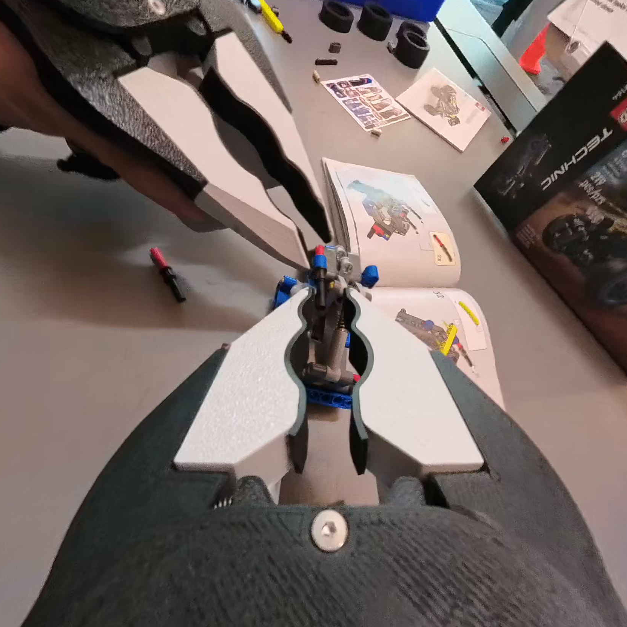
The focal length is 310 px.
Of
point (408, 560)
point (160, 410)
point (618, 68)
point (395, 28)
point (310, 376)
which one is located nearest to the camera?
point (408, 560)

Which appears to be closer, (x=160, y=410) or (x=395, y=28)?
(x=160, y=410)

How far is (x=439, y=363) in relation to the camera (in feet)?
0.285

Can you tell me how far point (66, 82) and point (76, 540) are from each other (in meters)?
0.126

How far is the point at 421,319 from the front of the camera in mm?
222

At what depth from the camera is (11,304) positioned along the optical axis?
0.169 metres

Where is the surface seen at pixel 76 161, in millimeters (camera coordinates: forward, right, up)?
(186, -136, 88)

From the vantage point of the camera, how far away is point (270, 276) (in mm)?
220

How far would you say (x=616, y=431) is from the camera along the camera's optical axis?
25.1 centimetres

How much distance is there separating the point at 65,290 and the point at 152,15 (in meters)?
0.140

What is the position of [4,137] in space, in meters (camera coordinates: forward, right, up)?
(0.208, -0.197, 0.112)

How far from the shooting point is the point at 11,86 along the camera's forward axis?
0.119 meters

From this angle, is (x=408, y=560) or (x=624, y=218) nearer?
(x=408, y=560)

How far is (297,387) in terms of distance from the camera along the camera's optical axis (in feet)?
0.264

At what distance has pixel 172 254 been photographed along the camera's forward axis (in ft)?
0.676

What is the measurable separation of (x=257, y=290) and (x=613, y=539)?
1.022ft

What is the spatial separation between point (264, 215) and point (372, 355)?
8.6cm

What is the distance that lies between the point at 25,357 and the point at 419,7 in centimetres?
67.4

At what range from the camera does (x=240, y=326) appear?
198 millimetres

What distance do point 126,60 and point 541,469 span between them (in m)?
0.173

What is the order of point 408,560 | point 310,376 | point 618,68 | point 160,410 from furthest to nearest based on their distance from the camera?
point 618,68
point 310,376
point 160,410
point 408,560

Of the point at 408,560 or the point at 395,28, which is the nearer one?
the point at 408,560

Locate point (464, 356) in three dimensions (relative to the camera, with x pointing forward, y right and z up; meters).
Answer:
(0.224, 0.115, -0.033)
